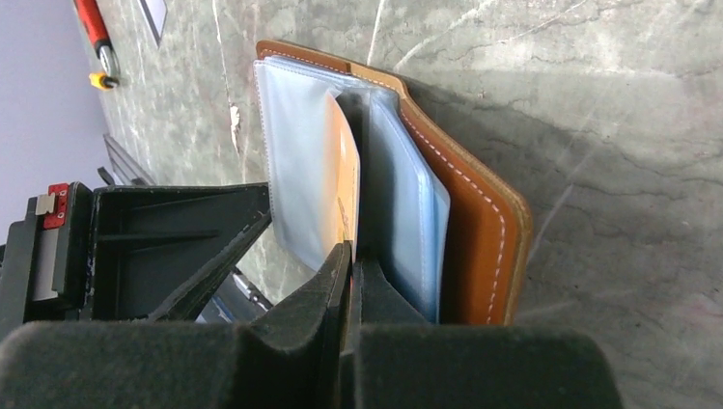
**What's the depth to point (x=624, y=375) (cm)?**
Roughly 10.0 centimeters.

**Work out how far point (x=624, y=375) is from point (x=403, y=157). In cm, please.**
roughly 7.6 centimeters

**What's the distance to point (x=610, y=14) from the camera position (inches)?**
About 3.1 inches from the camera.

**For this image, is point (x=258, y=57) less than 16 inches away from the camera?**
Yes.

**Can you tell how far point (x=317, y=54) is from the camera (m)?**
The depth is 0.154 meters.

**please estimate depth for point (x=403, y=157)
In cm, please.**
About 10.6 centimeters.

